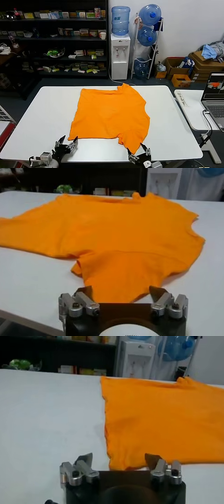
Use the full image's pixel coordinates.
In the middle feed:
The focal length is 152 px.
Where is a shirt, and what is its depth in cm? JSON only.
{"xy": [103, 232], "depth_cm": 37.8}
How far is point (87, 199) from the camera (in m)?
0.613
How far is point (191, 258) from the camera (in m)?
0.280
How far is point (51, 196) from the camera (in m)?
0.698
